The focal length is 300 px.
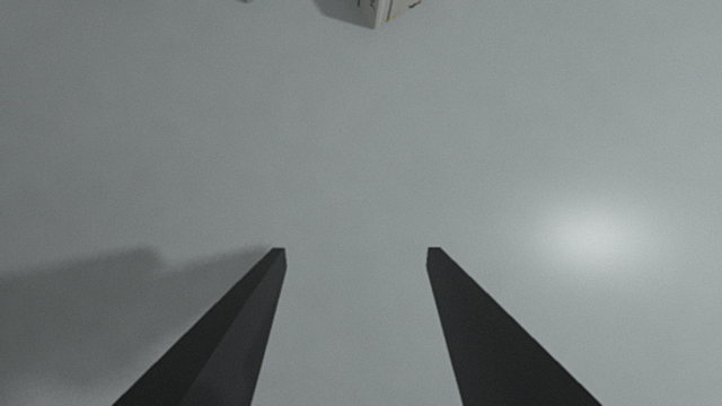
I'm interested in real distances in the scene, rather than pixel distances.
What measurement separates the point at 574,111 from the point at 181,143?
0.236 metres

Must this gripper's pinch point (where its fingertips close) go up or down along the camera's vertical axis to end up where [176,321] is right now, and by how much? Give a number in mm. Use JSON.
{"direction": "down", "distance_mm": 41}

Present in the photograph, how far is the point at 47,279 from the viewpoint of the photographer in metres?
0.153

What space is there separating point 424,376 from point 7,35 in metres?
0.298

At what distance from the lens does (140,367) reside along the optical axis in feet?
0.494

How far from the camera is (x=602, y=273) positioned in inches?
6.84

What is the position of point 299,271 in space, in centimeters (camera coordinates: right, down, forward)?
(-3.3, 3.7, 16.2)

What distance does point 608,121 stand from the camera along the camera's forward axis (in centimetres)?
18.6

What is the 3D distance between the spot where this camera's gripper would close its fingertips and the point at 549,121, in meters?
0.155

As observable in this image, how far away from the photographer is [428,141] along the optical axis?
0.579ft

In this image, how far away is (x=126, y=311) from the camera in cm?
15.3

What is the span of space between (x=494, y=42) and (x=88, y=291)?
27.1 centimetres

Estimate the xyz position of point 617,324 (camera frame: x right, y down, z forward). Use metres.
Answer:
(0.147, 0.070, 0.171)

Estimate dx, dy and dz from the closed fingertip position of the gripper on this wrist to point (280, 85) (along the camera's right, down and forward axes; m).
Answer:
(-0.046, -0.089, 0.062)

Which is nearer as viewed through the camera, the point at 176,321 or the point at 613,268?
the point at 176,321

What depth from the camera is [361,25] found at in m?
0.183

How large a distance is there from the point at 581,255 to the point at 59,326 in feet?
0.933

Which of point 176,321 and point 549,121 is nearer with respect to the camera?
point 176,321

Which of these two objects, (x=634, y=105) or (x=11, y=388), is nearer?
(x=11, y=388)

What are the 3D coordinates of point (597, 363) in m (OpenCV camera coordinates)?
(0.133, 0.090, 0.167)

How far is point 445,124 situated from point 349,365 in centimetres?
14.6

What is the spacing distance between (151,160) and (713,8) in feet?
1.227

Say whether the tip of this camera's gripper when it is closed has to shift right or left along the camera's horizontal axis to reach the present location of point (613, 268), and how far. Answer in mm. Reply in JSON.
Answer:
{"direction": "right", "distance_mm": 150}

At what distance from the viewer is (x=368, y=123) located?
0.175 m

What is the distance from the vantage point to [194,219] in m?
0.162
